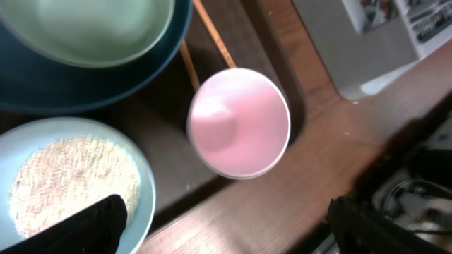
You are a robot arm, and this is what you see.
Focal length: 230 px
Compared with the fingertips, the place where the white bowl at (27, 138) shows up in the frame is higher.
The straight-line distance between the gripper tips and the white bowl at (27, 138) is 14.9 cm.
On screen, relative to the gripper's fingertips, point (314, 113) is higher.
